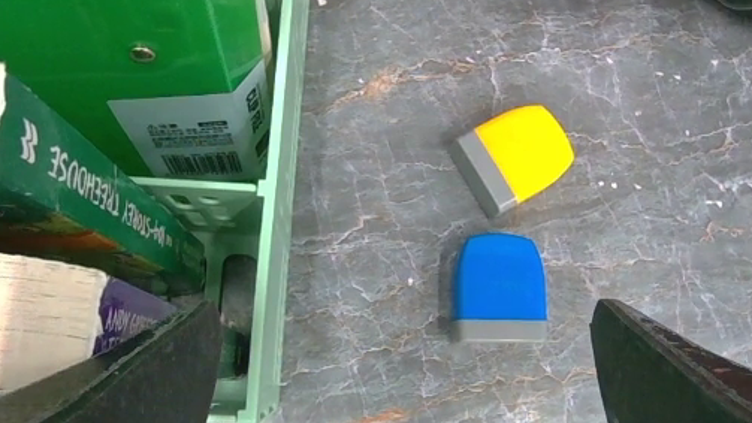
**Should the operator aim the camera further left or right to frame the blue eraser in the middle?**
Right

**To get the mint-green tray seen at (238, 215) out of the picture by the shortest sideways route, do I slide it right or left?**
Left

